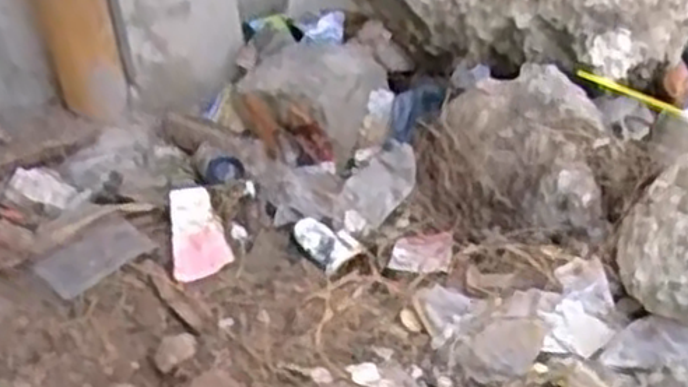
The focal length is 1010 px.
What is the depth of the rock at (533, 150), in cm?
129.3
